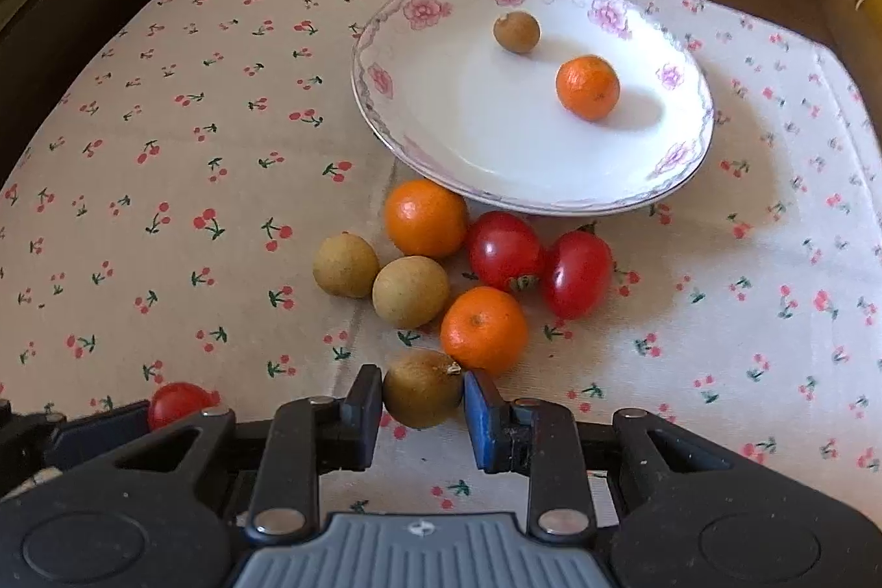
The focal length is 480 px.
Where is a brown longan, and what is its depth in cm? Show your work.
Location: (421, 387)
Opposite edges: (423, 348), (423, 428)
Apparent size = 428 - 348 = 80 px
Real size ~ 2.5 cm
Distance from the camera = focal length * real size / apparent size = 480 * 2.5 / 80 = 15.0 cm
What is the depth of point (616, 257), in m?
0.206
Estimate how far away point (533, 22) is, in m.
0.239
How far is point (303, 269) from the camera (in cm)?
20.8
